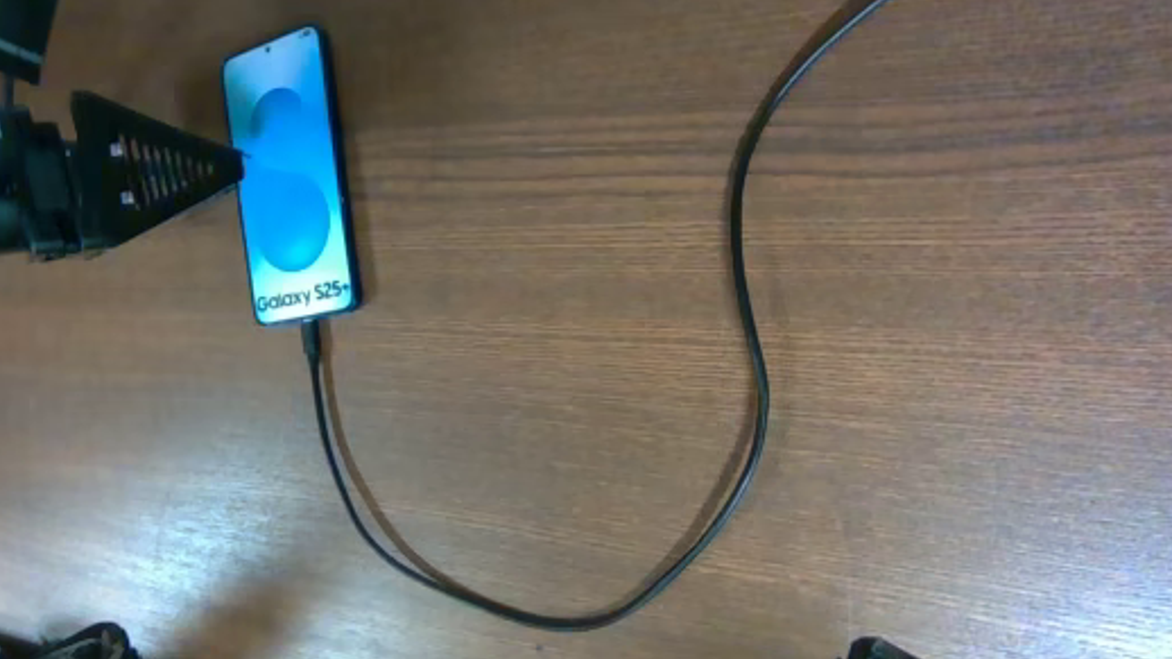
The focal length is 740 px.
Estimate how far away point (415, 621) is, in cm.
41.8
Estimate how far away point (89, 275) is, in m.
0.51
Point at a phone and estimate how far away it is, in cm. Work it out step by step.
Location: (286, 137)
Edge pixels: (273, 42), (309, 318)
Size in pixels = √((309 - 273)² + (318 - 42)²) = 278 px
Physical size ≈ 15.8 cm
Distance from the camera = focal length × physical size / size in pixels = 740 × 15.8 / 278 = 42.1 cm
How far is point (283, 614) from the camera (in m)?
0.46
